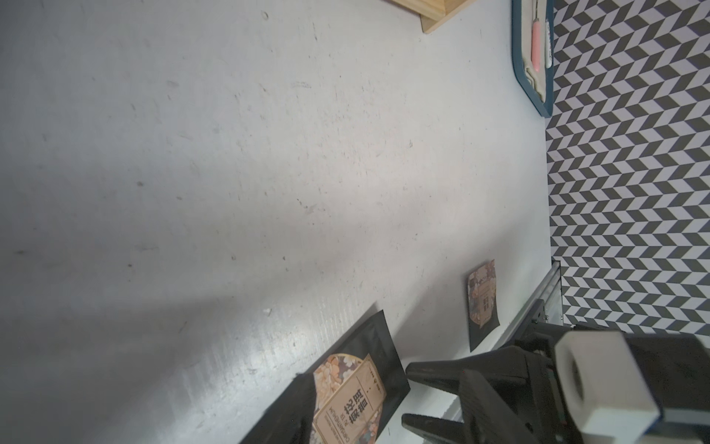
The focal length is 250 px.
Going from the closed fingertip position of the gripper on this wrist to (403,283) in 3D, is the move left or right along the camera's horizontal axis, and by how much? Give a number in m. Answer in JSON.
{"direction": "right", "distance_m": 0.023}

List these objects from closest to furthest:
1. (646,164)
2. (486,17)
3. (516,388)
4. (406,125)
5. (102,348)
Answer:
1. (102,348)
2. (516,388)
3. (406,125)
4. (486,17)
5. (646,164)

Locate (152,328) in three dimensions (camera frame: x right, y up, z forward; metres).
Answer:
(-0.088, -0.033, 0.098)

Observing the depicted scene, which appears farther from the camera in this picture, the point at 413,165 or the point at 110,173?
the point at 413,165

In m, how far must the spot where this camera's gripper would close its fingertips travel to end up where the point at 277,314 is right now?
0.066

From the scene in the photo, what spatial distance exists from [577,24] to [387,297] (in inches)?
28.86

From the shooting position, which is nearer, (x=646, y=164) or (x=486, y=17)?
(x=486, y=17)

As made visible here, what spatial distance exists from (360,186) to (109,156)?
121 mm

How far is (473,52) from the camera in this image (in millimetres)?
303

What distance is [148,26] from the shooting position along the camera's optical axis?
0.318 ft

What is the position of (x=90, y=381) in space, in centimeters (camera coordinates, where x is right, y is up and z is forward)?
(-10.0, -4.6, 8.6)

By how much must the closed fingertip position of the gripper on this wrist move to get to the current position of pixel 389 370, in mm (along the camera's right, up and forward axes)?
(10, -46, 99)

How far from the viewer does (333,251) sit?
0.520 feet

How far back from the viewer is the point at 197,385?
108mm

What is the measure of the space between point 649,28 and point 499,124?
42.6 centimetres

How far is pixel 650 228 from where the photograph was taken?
53.0 cm

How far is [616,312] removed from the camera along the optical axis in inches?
23.61

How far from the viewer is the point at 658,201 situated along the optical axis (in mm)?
515

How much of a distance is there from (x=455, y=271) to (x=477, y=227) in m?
0.073

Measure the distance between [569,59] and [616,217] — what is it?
35.1 centimetres

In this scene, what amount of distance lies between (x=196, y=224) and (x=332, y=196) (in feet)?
0.244

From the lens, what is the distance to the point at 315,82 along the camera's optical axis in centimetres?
14.9

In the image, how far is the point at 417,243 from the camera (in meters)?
0.222

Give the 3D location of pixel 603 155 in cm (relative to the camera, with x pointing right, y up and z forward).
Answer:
(50.7, 17.6, 55.5)

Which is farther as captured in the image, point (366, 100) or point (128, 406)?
point (366, 100)

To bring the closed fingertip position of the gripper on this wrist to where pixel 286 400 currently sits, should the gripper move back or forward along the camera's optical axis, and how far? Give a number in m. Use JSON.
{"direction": "back", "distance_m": 0.018}

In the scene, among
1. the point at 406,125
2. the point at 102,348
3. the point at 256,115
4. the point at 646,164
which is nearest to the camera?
the point at 102,348
